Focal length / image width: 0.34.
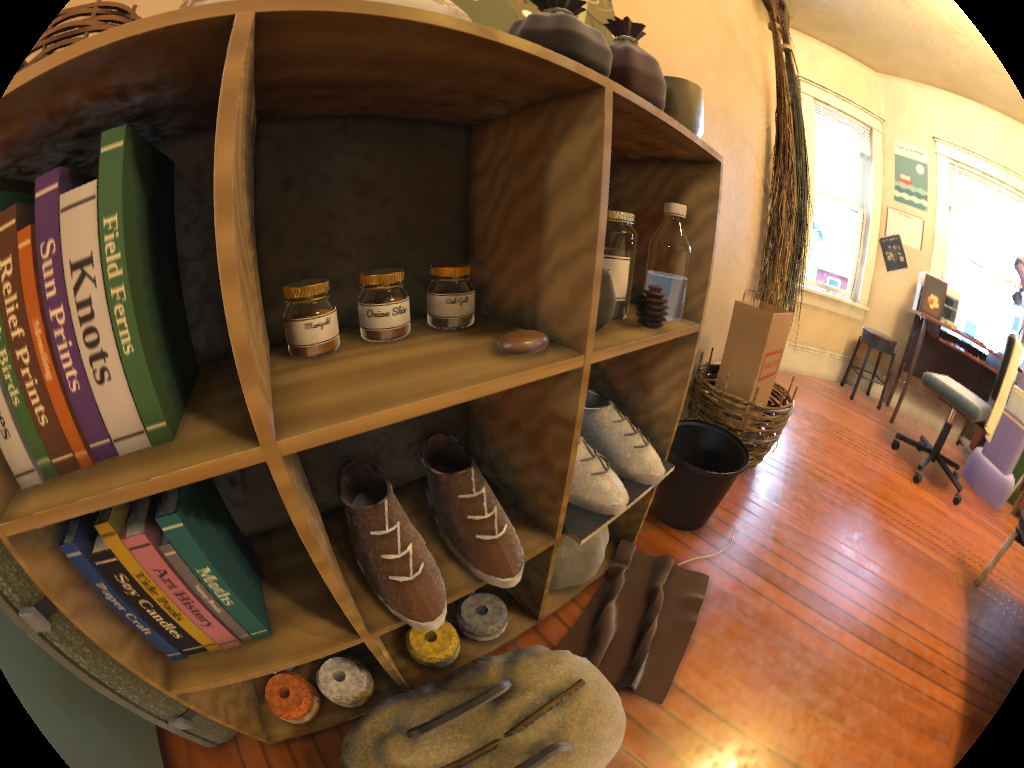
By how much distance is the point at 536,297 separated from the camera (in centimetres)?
40.1

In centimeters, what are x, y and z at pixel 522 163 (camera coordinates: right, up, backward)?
(1.2, 25.8, -35.8)

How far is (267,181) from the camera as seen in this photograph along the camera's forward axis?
290mm

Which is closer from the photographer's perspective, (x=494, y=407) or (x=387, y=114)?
(x=387, y=114)

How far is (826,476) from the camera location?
1.001 metres

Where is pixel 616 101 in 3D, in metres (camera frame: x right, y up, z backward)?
(0.109, 0.295, -0.274)

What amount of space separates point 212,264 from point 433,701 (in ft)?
2.019

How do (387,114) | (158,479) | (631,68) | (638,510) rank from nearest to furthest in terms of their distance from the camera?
(158,479) < (631,68) < (387,114) < (638,510)

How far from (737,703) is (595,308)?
2.624 ft

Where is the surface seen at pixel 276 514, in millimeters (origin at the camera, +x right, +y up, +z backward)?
(-370, -205, -443)

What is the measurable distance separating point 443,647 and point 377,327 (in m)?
0.546

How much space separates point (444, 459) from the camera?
59.2 centimetres

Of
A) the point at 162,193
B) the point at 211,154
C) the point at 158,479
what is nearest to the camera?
the point at 158,479

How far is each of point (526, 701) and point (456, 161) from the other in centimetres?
71.9

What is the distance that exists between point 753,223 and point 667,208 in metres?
1.321

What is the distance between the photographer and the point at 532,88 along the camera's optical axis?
265mm

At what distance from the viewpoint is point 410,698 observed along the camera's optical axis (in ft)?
1.088

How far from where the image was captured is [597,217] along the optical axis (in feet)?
0.992

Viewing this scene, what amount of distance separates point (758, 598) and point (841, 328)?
7.820ft

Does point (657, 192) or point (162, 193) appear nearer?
point (162, 193)

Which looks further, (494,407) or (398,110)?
(494,407)

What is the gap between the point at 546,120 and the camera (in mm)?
310

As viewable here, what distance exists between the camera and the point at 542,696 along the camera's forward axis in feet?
1.064
